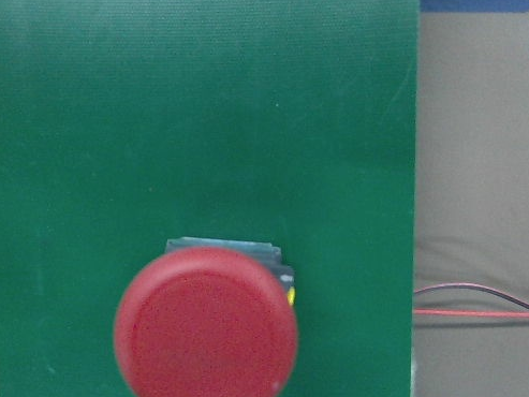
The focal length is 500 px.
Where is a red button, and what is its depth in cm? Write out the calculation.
Pixel: (206, 332)
Opposite edges: (114, 336), (296, 336)
Span in the image = 296 - 114 = 182 px
Physical span ≈ 5.1 cm
Depth = focal length * physical span / span in the image = 500 * 5.1 / 182 = 14.0 cm
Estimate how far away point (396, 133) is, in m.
0.166
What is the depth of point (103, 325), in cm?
17.6
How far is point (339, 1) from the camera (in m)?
0.164
